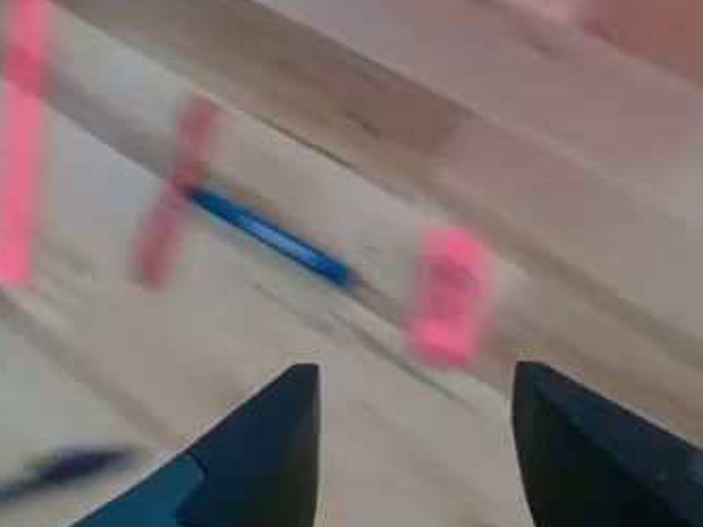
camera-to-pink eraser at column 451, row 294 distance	26.6cm
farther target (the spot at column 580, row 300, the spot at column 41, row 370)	the spot at column 41, row 370
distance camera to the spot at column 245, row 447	7.5cm
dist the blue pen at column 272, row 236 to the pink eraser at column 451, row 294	7.8cm
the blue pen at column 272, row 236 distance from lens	28.8cm
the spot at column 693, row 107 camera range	24.5cm
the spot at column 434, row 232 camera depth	27.0cm
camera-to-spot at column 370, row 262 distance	27.7cm
